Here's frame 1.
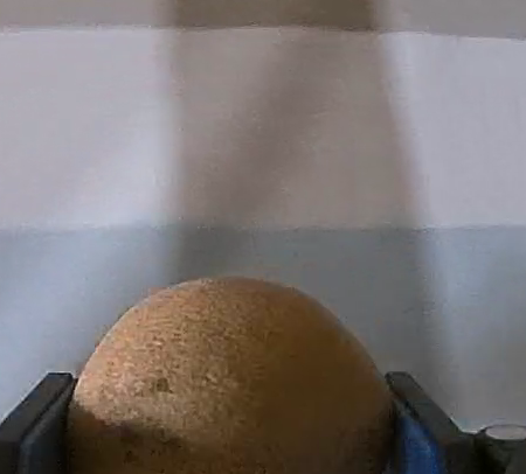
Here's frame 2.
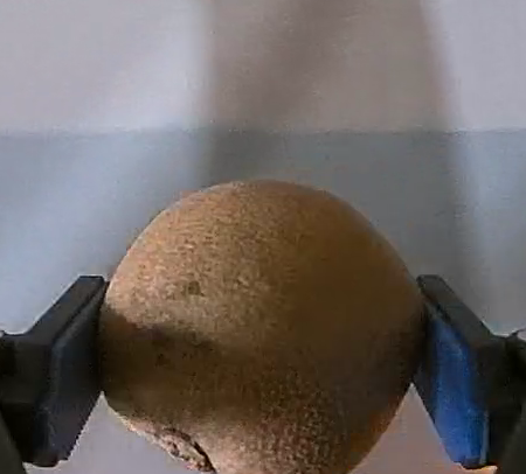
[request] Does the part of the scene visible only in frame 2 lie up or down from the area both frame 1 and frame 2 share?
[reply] down
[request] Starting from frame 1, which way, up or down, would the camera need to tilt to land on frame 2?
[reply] down
